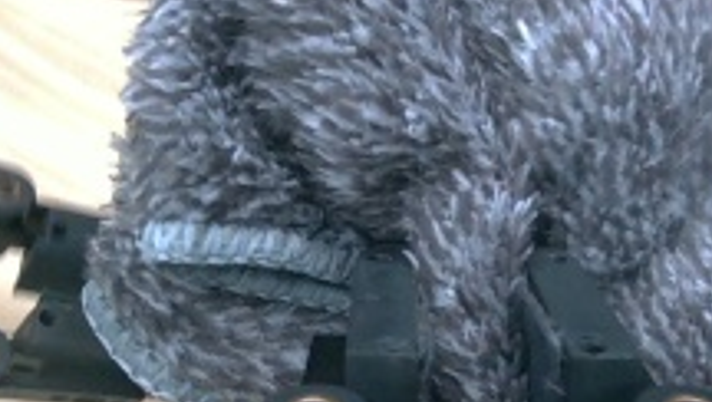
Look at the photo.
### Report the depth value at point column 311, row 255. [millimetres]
It's 94 mm away.

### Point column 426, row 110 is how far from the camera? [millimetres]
Point column 426, row 110 sits about 92 mm away.

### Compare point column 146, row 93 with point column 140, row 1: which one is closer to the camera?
It's point column 146, row 93.

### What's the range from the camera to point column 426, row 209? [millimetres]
That's 93 mm.

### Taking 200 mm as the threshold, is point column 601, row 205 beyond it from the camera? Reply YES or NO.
NO

